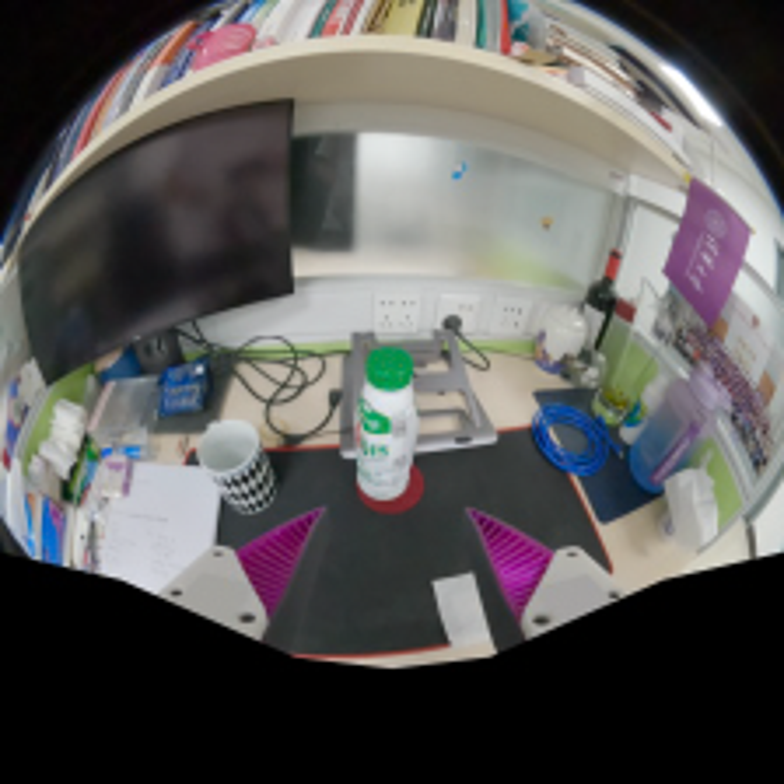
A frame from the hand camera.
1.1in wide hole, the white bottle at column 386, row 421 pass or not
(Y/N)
N
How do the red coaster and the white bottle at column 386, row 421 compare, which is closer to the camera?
white bottle
